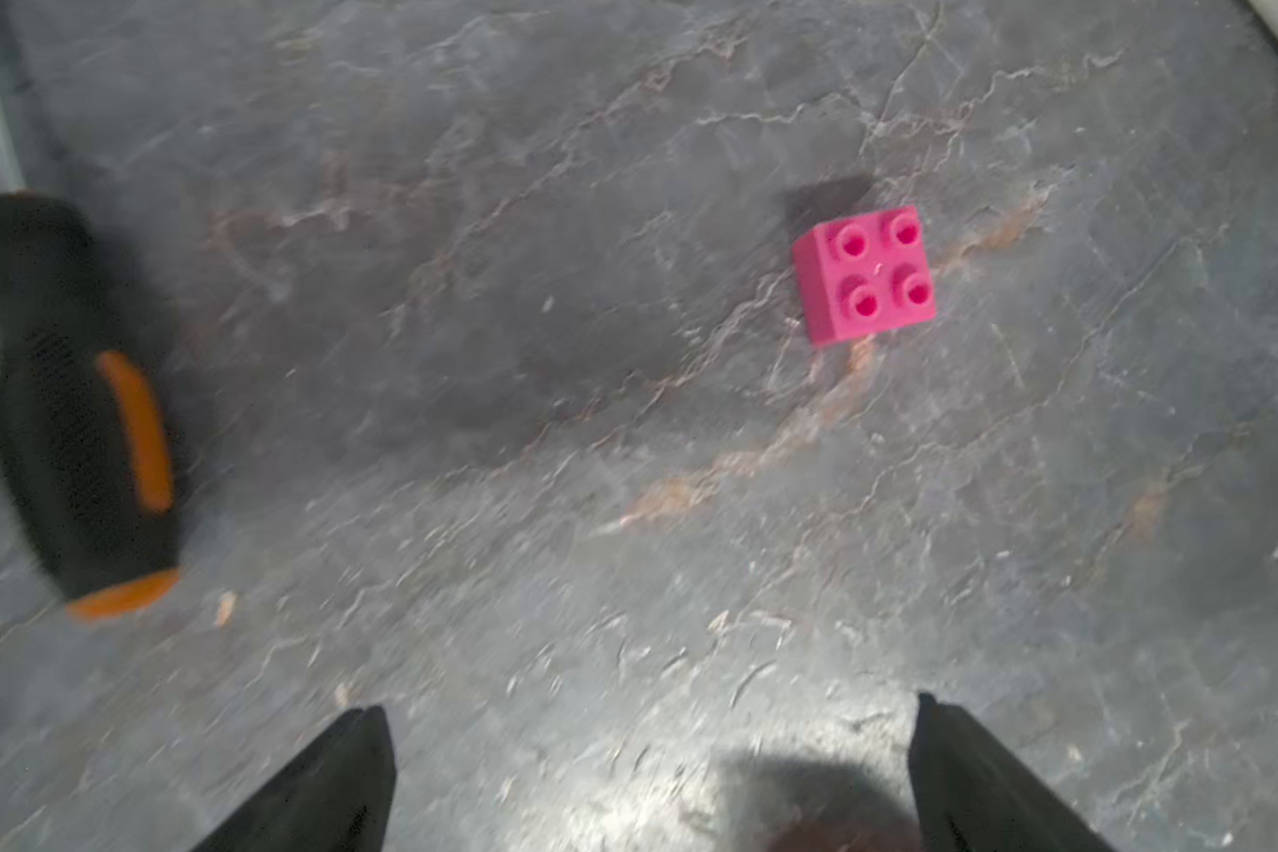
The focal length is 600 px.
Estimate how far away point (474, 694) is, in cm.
13.4
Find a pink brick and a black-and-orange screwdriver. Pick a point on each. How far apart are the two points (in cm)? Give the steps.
Pink brick: pixel (865, 275), depth ~ 14.9 cm
Black-and-orange screwdriver: pixel (75, 395), depth ~ 11.0 cm
Difference in the image plane ~ 16.4 cm
Depth difference = 14.9 - 11.0 = 3.9 cm
Distance = sqrt(difference in the image plane**2 + depth difference**2) = sqrt(16.4**2 + 3.9**2) = 16.9 cm
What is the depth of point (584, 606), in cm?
14.1
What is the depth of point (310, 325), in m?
0.133
